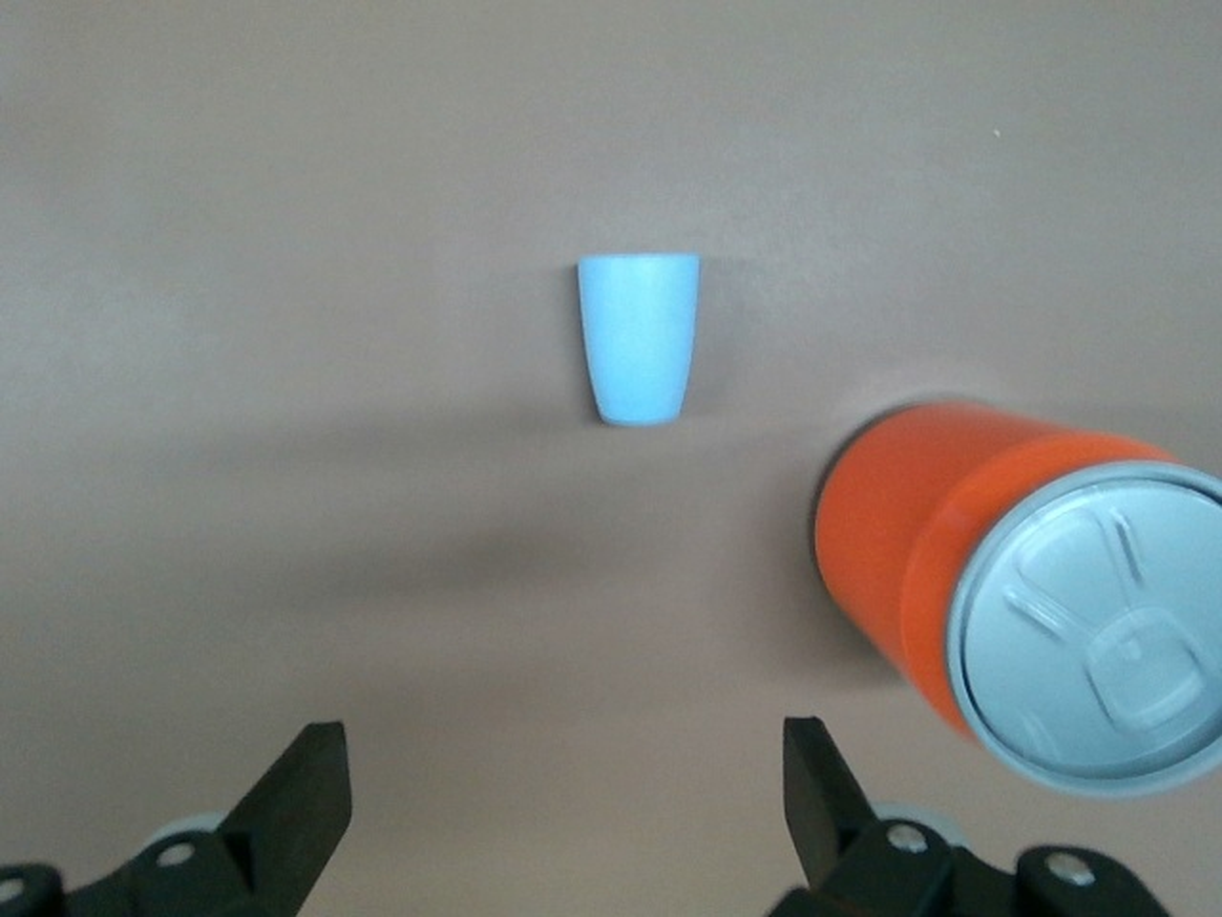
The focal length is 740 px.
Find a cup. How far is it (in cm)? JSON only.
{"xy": [638, 297], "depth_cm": 44.9}
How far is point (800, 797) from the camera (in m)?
0.143
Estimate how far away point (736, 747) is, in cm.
57.8
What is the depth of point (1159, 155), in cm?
50.1
